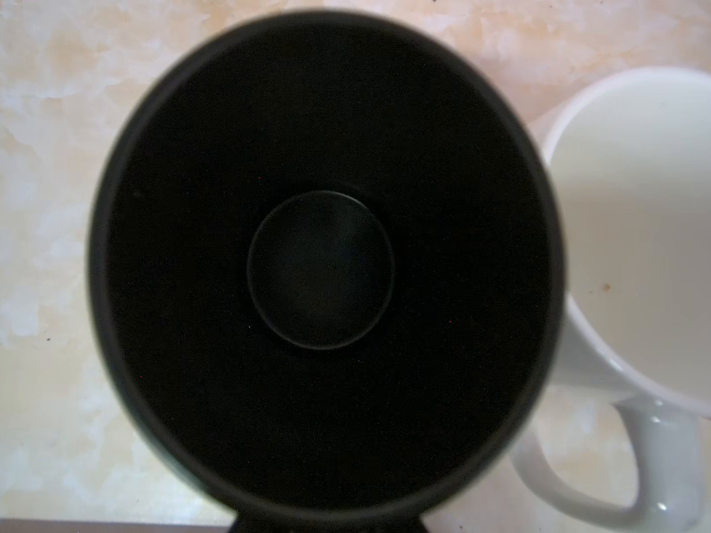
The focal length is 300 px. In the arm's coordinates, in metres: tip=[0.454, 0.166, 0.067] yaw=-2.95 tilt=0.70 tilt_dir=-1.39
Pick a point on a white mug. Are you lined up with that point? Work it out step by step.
White mug: at (653, 145)
Spot straight below the gripper: (321, 423)
Gap right in the picture ~ 0.107 m
Gap up in the picture ~ 0.081 m
Picture right, in the arm's axes = (cos(yaw), sin(yaw)) = (cos(-2.95), sin(-2.95)) = (-0.982, -0.190)
Picture up, in the arm's axes = (-sin(yaw), cos(yaw)) = (0.190, -0.982)
Move = gap right * picture right + gap up * picture up = 0.107 * (-0.982, -0.190) + 0.081 * (0.190, -0.982) = (-0.090, -0.100) m
Target = tip + move = (0.454, 0.166) + (-0.090, -0.100) = (0.364, 0.066) m
Distance to move = sqrt((-0.090)**2 + (-0.100)**2) = 0.135 m
Lined up (within 0.02 m)? 0.135 >= 0.02, so no
